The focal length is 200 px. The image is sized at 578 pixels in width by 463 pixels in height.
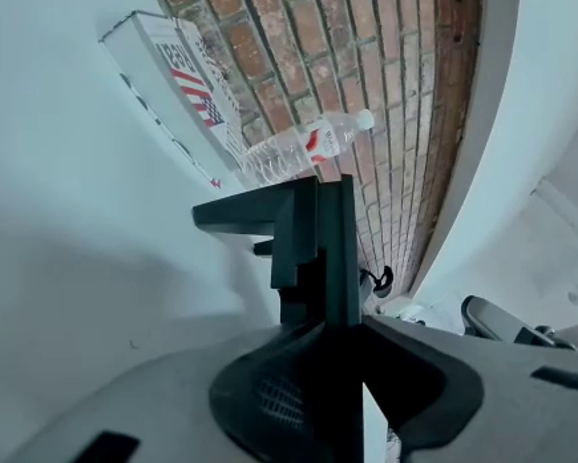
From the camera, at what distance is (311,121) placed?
10.66 inches

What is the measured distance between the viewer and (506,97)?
0.918ft

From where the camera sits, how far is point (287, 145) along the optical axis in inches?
10.94

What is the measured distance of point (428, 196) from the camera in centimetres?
80.5

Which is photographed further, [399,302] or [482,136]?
[399,302]

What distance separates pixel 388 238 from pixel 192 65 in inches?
43.03

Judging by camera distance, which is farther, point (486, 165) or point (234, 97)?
point (486, 165)

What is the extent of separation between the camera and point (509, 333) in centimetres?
10.1

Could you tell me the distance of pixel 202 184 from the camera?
19.0cm

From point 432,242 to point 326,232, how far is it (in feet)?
4.736

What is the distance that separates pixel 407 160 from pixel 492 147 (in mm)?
322

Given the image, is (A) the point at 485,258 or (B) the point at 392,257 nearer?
(B) the point at 392,257

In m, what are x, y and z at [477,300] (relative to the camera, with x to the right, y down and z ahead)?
(0.181, 0.073, 0.139)

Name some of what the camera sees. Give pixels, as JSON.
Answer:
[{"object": "dark handset", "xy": [383, 281]}]

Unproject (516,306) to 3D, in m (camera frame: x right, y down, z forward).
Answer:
(3.310, 1.254, 1.739)

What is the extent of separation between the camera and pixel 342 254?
106mm

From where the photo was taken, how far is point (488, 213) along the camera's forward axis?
36.97 inches

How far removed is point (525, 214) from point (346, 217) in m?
3.170
